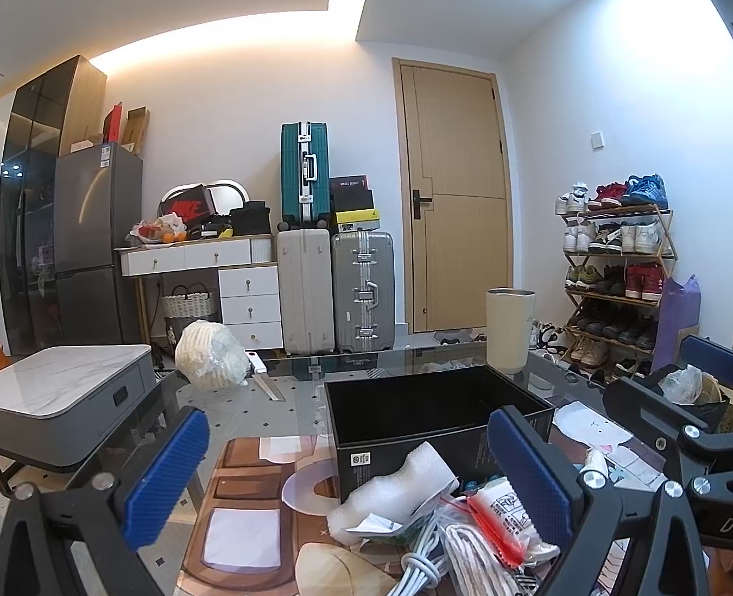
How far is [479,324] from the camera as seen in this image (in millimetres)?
2555

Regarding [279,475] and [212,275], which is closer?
[279,475]

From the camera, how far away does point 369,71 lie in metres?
2.110

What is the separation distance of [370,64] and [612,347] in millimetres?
2496

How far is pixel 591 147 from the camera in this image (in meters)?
1.550

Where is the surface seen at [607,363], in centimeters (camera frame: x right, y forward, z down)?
(132.6, 145.5, 34.1)

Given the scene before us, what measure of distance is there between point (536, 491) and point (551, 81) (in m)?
2.617

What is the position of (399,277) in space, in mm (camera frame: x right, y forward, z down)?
(238, 2380, -144)

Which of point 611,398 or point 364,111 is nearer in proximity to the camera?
point 611,398

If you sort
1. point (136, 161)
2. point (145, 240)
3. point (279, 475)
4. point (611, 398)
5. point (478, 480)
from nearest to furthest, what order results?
point (611, 398)
point (478, 480)
point (279, 475)
point (145, 240)
point (136, 161)

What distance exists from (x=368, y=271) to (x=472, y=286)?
3.455 ft

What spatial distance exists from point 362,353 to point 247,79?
92.15 inches

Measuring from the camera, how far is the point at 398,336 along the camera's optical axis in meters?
2.370

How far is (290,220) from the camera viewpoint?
5.898 feet

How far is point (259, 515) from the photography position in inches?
8.26

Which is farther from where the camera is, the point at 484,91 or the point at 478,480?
the point at 484,91

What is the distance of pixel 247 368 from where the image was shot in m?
0.516

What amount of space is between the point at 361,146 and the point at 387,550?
2.368m

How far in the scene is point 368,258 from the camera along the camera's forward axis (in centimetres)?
181.2

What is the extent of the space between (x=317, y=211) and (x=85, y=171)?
1521mm

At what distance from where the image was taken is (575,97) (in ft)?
5.081

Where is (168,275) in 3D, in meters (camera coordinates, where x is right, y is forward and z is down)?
(-1.332, 1.973, -0.166)

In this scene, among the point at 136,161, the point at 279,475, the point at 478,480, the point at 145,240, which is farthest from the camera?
the point at 136,161
